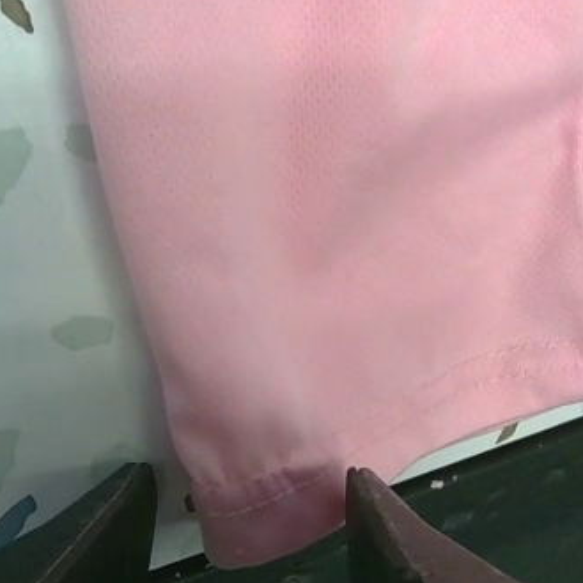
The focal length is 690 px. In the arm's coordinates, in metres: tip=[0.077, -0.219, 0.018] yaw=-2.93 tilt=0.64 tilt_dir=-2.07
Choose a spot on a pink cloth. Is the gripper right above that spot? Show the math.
Pink cloth: at (438, 186)
Going straight down, the gripper lands at: (247, 483)
Offset right in the picture ~ 0.052 m
Offset up in the picture ~ 0.058 m
Picture right, in the arm's axes = (cos(yaw), sin(yaw)) = (cos(-2.93), sin(-2.93)) = (-0.978, -0.210)
Picture up, in the arm's axes = (-sin(yaw), cos(yaw)) = (0.210, -0.978)
Move = offset right * picture right + offset up * picture up = 0.052 * (-0.978, -0.210) + 0.058 * (0.210, -0.978) = (-0.039, -0.068) m
Goal = tip + move = (0.077, -0.219) + (-0.039, -0.068) = (0.038, -0.287) m
Distance to move = sqrt((-0.039)**2 + (-0.068)**2) = 0.078 m
Lined up (within 0.02 m)? 0.078 >= 0.02, so no
